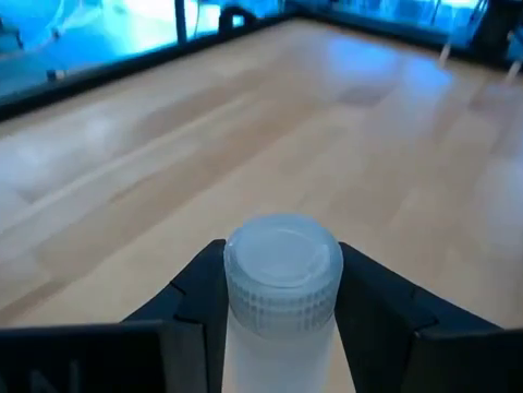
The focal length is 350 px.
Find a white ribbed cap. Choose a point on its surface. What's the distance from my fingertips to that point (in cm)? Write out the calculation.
Where the fingertips would meet: at (278, 261), depth ≈ 11.0 cm
White ribbed cap: at (282, 252), depth ≈ 9.3 cm
Ahead = object depth - fingertip depth = 9.3 - 11.0 = -1.7 cm
Right of the fingertips ≈ -0.1 cm
Down from the fingertips ≈ -0.5 cm
Straight-line distance = √(ahead² + right² + down²) = √((-1.7)² + (-0.1)² + (-0.5)²) = 1.8 cm
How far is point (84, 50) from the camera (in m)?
2.83
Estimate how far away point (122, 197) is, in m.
0.30
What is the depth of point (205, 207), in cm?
29.5
